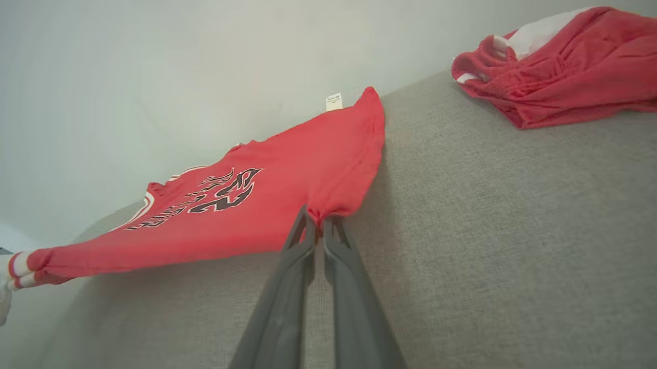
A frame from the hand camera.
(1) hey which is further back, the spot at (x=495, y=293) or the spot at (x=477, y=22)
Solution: Probably the spot at (x=477, y=22).
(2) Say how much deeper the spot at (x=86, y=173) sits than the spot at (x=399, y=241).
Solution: Something like 462 mm.
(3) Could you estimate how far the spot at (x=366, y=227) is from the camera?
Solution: Around 198 mm.
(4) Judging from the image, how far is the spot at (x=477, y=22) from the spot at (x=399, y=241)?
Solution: About 480 mm, straight-line.
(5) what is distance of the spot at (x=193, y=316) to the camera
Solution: Looks like 202 mm.
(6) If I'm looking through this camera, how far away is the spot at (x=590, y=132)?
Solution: About 178 mm.
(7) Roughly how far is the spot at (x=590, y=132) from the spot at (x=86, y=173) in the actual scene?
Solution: Around 946 mm, point to point.
